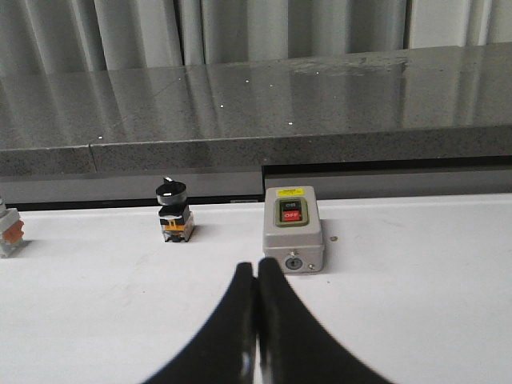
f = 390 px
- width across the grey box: 0.06 meters.
